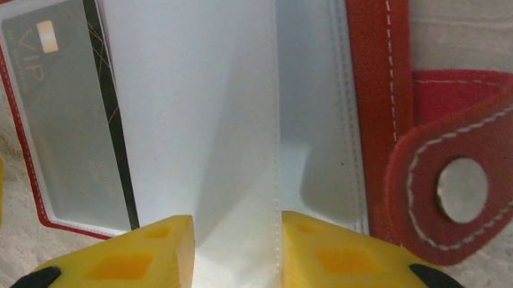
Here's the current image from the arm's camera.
<question>how much do we translate the arm in the plane normal to the approach direction to target the red card holder at (421, 142)
No need to be exact.</question>
<answer>30mm to the right / 42mm up</answer>
<question>If we only count the gripper's forward direction, how far is the thin credit card at (55, 42) from the fingertips? No need to be exact.</question>
<answer>51mm</answer>
<question>In the end effector's frame, what displacement reaches the wallet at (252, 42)? No need to be exact.</question>
<answer>4mm to the right / 47mm up / 16mm forward</answer>
<question>Measure the sideways offset of the thin credit card at (55, 42) from the jaws. No need to be exact.</question>
<answer>64mm to the left</answer>
